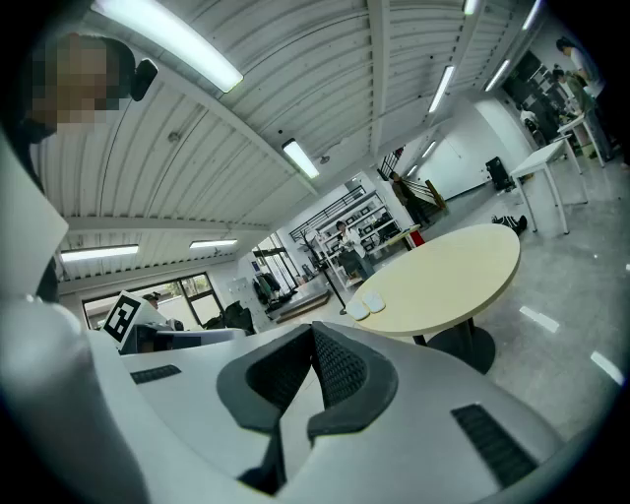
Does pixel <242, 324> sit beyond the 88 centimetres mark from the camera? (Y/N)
Y

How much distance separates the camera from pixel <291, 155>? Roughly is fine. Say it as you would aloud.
One hundred ninety-three centimetres

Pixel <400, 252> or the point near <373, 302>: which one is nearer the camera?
The point near <373, 302>

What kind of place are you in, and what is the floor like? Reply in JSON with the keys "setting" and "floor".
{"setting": "indoor workshop or lab-like space", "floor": "shiny grey"}

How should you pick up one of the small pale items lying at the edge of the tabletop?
Grip it gently by its sides.

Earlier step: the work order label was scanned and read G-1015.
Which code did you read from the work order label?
G-1015

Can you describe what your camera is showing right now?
A tilted fisheye view past a dark-tipped gripper shows a large indoor workspace with a round table, shelves, a staircase and several people under a ribbed white ceiling with strip lights.

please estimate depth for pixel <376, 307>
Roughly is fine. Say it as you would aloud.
Sixty-seven centimetres

